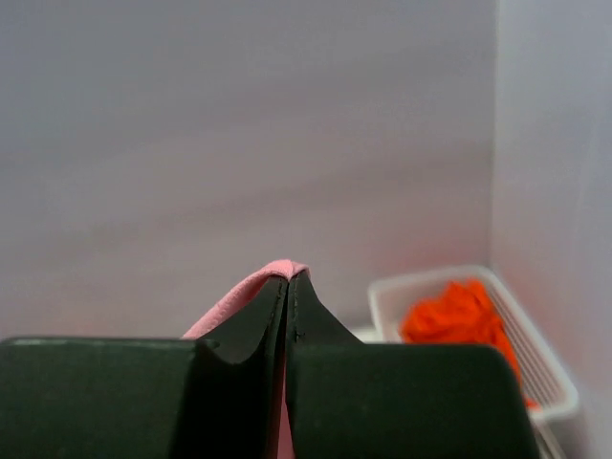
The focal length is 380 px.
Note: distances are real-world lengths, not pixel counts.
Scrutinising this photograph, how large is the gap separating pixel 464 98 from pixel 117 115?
0.580 m

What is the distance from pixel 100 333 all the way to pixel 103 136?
0.502m

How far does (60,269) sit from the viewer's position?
30.84 inches

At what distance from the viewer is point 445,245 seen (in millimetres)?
789

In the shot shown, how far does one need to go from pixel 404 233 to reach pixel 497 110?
0.279 meters

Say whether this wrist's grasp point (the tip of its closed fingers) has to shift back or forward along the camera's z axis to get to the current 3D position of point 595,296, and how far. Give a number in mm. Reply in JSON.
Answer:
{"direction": "forward", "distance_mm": 310}

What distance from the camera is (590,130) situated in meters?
0.415

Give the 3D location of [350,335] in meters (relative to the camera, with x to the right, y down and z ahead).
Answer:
(0.010, 0.022, 0.082)

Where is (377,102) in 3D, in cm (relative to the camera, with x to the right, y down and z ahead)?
(11.8, -22.1, 62.3)

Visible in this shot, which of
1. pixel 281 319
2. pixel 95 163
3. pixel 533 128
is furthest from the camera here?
pixel 95 163

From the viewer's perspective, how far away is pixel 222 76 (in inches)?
23.31

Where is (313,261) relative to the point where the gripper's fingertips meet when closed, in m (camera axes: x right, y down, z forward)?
(0.021, 0.039, 0.648)

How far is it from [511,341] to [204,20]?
73.6 cm

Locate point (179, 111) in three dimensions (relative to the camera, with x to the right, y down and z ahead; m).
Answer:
(-0.211, -0.206, 0.618)

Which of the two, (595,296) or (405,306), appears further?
(405,306)

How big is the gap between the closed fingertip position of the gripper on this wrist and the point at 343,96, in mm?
531

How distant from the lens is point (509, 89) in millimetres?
569

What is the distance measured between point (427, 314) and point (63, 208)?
0.726m

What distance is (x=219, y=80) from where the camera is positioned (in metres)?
0.595

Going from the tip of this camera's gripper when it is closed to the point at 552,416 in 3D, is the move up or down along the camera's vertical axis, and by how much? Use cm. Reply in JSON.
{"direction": "down", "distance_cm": 24.1}

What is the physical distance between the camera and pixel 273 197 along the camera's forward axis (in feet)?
2.334

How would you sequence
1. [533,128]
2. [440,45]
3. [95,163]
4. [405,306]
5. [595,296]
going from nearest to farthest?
[595,296]
[533,128]
[440,45]
[95,163]
[405,306]

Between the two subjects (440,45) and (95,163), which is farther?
(95,163)

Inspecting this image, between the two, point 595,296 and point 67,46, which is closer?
point 595,296

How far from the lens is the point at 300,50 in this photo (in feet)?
1.885

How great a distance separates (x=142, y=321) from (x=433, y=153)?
735 mm

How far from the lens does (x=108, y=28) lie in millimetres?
548
